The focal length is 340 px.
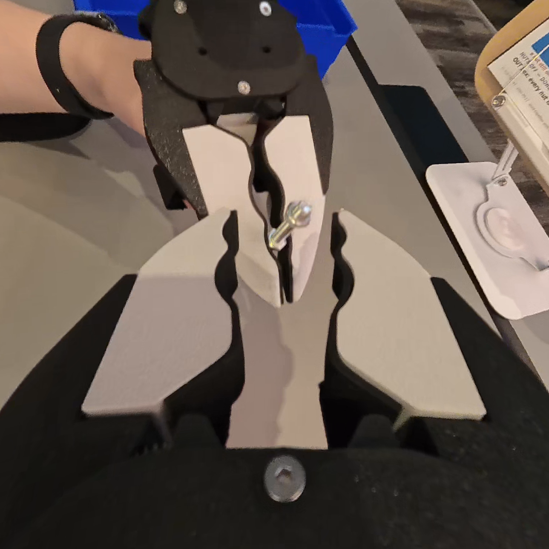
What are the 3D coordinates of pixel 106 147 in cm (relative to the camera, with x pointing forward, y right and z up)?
(34.9, -17.3, 13.4)

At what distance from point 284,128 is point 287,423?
240 mm

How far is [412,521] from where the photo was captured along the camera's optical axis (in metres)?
0.048

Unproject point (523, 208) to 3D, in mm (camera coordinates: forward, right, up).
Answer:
(484, 368, 100)

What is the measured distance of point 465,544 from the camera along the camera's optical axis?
46 millimetres

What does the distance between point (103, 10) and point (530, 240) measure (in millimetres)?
647

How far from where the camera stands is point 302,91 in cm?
16.4

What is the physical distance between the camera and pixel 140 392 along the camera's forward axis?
6.7 centimetres

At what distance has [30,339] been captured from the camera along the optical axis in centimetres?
27.5

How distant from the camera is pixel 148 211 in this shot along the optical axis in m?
0.336

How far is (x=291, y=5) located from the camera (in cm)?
46.4

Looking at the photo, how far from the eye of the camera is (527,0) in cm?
278.0

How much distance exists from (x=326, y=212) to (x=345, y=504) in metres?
0.362

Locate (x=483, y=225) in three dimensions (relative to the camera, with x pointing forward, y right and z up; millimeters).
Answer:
(444, 281, 69)

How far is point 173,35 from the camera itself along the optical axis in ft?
0.456
